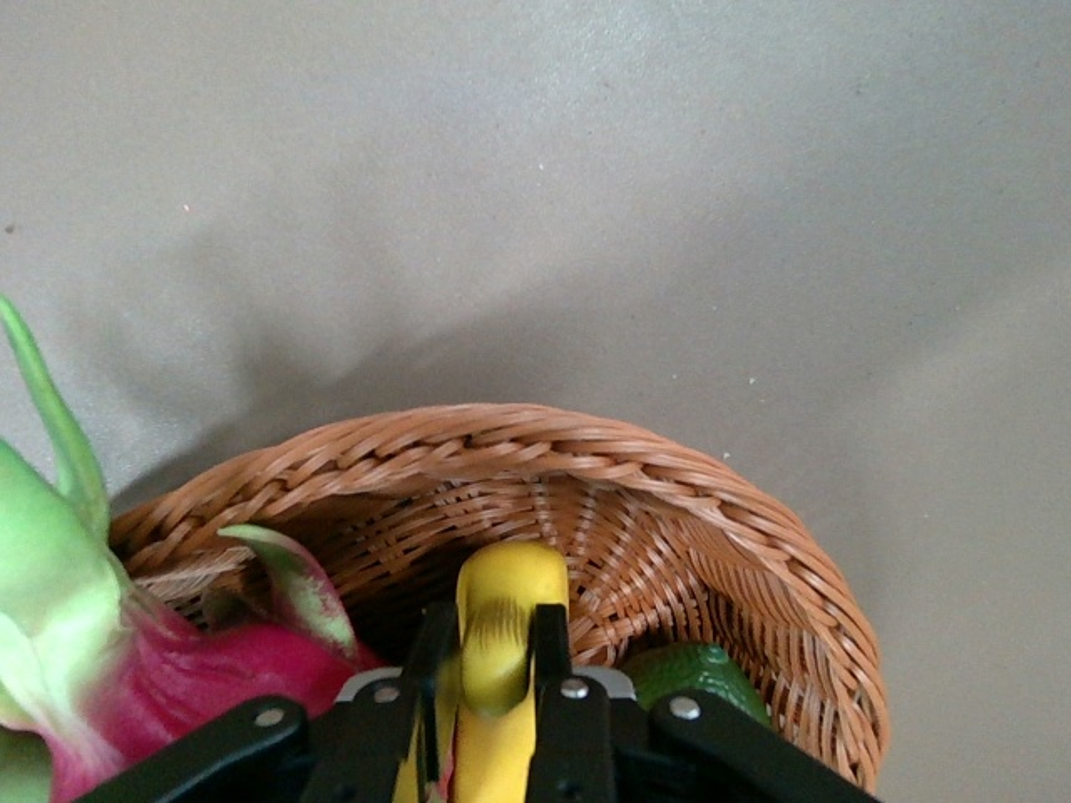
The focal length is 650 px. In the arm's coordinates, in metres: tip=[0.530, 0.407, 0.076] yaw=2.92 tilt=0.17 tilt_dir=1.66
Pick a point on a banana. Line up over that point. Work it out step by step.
Banana: pixel (497, 656)
Spot straight below the gripper: (496, 639)
Gap right in the image: about 0.001 m
Gap up in the image: about 0.006 m, ignoring height (the point only appears below the landing spot because of the viewpoint)
Image right, in the arm's axes = (cos(yaw), sin(yaw)) = (cos(2.92), sin(2.92)) = (-0.976, 0.220)
Image up, in the arm's axes = (-sin(yaw), cos(yaw)) = (-0.220, -0.976)
Move = gap right * image right + gap up * image up = 0.001 * (-0.976, 0.220) + 0.006 * (-0.220, -0.976) = (-0.002, -0.006) m
Goal = tip + move = (0.530, 0.407) + (-0.002, -0.006) = (0.528, 0.401) m
Distance to move = sqrt((-0.002)^2 + (-0.006)^2) = 0.006 m
Already lined up (within 0.02 m)? 0.006 < 0.02, so yes
